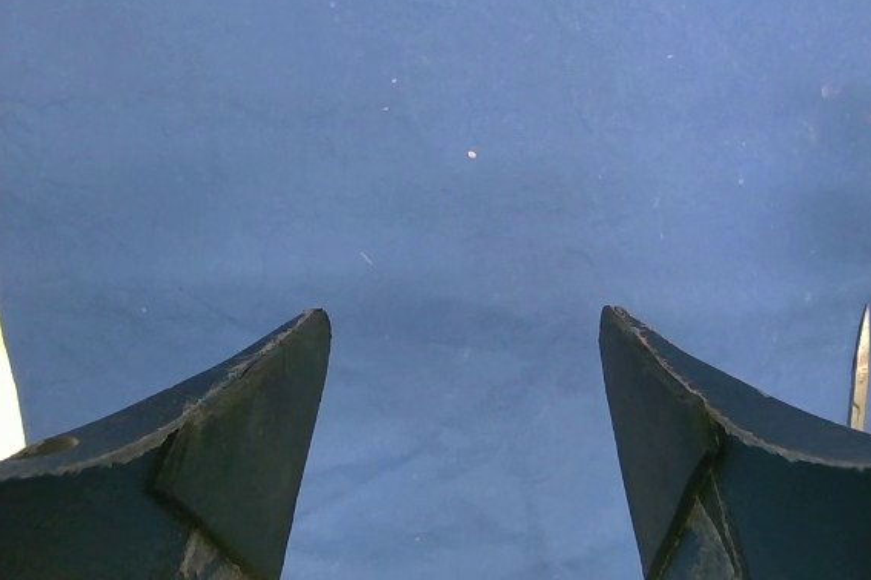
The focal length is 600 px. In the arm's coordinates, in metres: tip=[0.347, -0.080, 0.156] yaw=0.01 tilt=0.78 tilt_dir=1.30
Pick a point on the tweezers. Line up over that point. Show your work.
Tweezers: at (862, 358)
Going straight down, the gripper lands at: (399, 242)
Gap right in the image ≈ 0.282 m
Gap up in the image ≈ -0.081 m
Image right, in the arm's axes = (cos(yaw), sin(yaw)) = (cos(0.01), sin(0.01)) = (1.000, 0.010)
Image up, in the arm's axes = (-sin(yaw), cos(yaw)) = (-0.010, 1.000)
Move = gap right * image right + gap up * image up = 0.282 * (1.000, 0.010) + (-0.081) * (-0.010, 1.000) = (0.283, -0.078) m
Goal = tip + move = (0.347, -0.080) + (0.283, -0.078) = (0.630, -0.158) m
Length of the move = sqrt(0.283^2 + (-0.078)^2) = 0.294 m
Lined up before moving (within 0.02 m)? 0.294 >= 0.02, so no
